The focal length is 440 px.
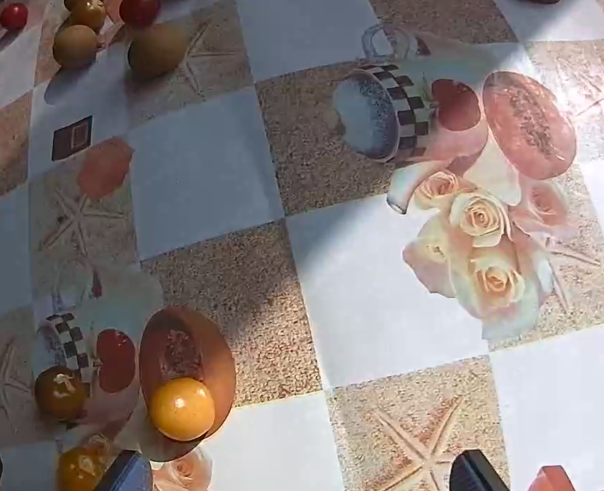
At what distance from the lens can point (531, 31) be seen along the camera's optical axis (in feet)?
0.575

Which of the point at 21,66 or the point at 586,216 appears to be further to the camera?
the point at 21,66

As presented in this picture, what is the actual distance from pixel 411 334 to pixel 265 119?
0.105 meters

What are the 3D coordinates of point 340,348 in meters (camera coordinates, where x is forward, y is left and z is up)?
(0.153, -0.014, -0.037)

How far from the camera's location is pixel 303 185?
6.68 inches

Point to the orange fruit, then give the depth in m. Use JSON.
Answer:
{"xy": [181, 408], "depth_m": 0.138}

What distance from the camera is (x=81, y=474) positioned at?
0.141 metres

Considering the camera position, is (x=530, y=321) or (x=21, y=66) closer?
(x=530, y=321)

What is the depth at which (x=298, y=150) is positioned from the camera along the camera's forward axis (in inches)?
6.84

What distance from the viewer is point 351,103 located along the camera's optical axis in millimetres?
176

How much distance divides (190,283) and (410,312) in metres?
0.085

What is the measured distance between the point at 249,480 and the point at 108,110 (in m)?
0.183

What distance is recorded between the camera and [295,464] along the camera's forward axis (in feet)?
0.474

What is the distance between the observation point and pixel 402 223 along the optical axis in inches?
6.31

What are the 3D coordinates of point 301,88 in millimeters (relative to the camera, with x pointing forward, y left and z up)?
(181, 0, 69)

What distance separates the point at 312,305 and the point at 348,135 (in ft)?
0.229

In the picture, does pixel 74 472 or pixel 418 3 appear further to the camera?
pixel 418 3

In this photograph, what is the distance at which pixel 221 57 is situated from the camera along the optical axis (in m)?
0.194
